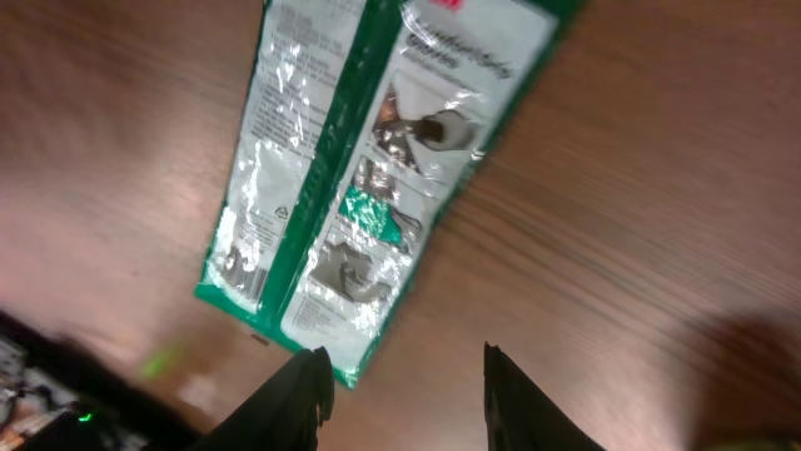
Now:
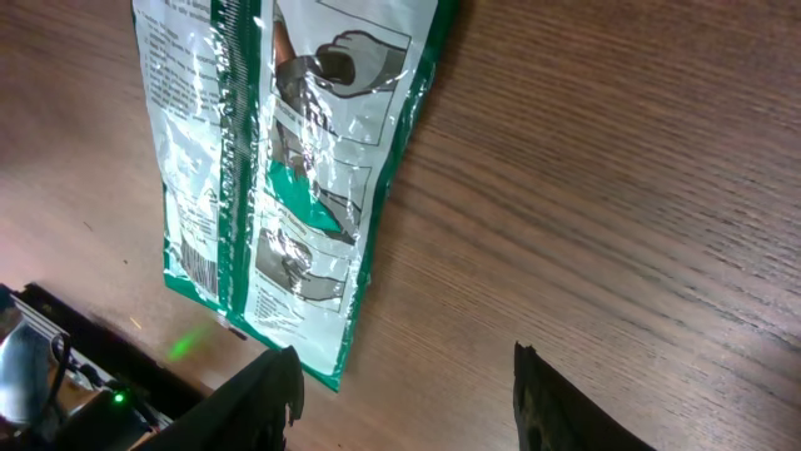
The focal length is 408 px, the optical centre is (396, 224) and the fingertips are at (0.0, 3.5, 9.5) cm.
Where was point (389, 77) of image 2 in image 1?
[467, 141]
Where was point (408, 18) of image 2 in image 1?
[487, 108]
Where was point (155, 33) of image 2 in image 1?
[274, 85]
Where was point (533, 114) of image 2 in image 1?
[553, 175]
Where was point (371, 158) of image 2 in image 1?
[440, 193]
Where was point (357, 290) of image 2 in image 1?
[399, 294]
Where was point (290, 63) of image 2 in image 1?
[394, 123]
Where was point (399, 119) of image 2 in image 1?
[465, 169]
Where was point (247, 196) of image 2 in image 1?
[319, 214]
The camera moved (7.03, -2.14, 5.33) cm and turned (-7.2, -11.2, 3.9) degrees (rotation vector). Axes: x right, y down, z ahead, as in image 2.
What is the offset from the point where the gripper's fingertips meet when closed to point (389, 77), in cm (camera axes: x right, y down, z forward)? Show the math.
In image 1: (467, 141)
Lens distortion: small
Without the rotation = (467, 141) rotated by (7.2, 11.2, -3.9) degrees = (549, 71)
Shift in x = 549 - 389 = 160 px
Pixels from centre = 549 - 396 = 153 px
Depth = (focal length × move right - pixels from centre × move ahead) / shift = (408 × 7.03 - 153 × 5.33) / 160 = (2868.24 - 815.49) / 160 = 2052.75 / 160 = 12.8 cm
Right of the camera = (x - centre x) × depth / focal length = (389 - 396) × 12.8 / 408 = -0.2 cm
Down from the camera = (y - centre y) × depth / focal length = (77 - 224) × 12.8 / 408 = -4.6 cm
Offset = (right, down, depth) - fingertips = (-0.2, -4.6, 12.8) - (0.0, 3.5, 9.5) = (-0.2, -8.1, 3.3) cm
Between the fingers? no
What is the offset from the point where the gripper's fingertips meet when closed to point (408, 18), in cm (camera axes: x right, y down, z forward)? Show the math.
In image 1: (487, 108)
Lens distortion: small
Without the rotation = (487, 108) rotated by (7.2, 11.2, -3.9) degrees = (571, 30)
Shift in x = 571 - 408 = 163 px
Pixels from centre = 571 - 396 = 175 px
Depth = (focal length × move right - pixels from centre × move ahead) / shift = (408 × 7.03 - 175 × 5.33) / 163 = (2868.24 - 932.75) / 163 = 1935.49 / 163 = 11.9 cm
Right of the camera = (x - centre x) × depth / focal length = (408 - 396) × 11.9 / 408 = 0.4 cm
Down from the camera = (y - centre y) × depth / focal length = (18 - 224) × 11.9 / 408 = -6.0 cm
Offset = (right, down, depth) - fingertips = (0.4, -6.0, 11.9) - (0.0, 3.5, 9.5) = (0.4, -9.5, 2.4) cm
Between the fingers? no
